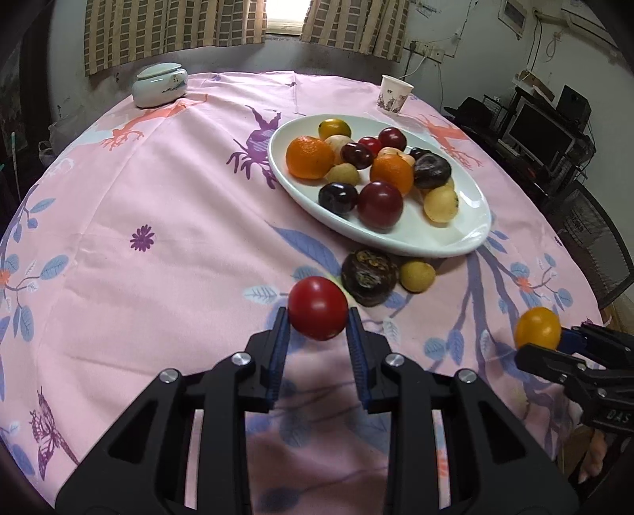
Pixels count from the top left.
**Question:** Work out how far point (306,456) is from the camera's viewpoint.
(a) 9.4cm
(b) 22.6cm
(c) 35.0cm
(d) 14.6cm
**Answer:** (a) 9.4cm

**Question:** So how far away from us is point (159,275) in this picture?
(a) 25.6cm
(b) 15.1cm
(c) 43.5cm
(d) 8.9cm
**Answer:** (b) 15.1cm

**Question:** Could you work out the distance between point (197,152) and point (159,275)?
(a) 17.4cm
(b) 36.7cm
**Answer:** (a) 17.4cm

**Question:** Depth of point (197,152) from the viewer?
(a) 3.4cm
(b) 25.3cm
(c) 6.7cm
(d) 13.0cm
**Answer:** (b) 25.3cm

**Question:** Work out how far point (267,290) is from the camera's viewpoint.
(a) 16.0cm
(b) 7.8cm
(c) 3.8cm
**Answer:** (a) 16.0cm

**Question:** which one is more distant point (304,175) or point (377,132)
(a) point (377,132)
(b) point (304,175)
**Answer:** (a) point (377,132)

